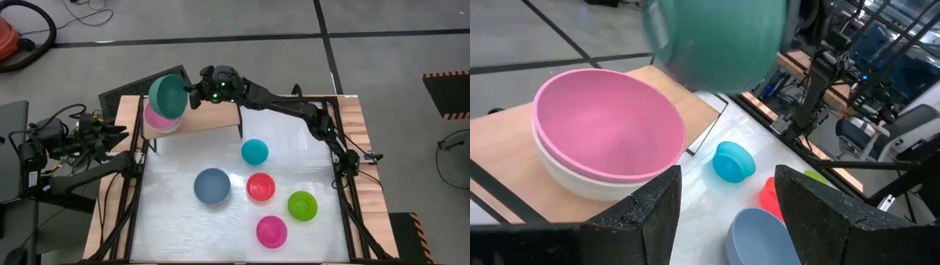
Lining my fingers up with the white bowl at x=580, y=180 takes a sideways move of 120 millimeters left.
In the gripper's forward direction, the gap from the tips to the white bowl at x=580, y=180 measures 82 millimeters.
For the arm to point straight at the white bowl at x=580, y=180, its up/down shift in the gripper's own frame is 52 millimeters down.
